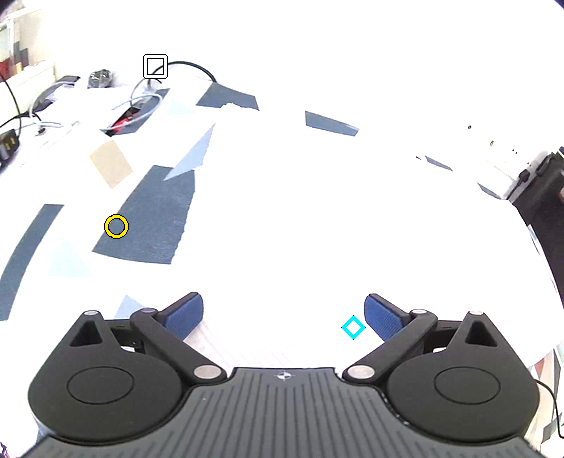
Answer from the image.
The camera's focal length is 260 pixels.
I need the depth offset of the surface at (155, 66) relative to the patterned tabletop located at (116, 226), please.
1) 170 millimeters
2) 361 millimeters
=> 1
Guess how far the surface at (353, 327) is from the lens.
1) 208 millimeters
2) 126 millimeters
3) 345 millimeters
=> 1
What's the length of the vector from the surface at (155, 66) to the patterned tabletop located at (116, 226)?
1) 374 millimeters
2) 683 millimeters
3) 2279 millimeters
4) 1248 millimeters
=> 1
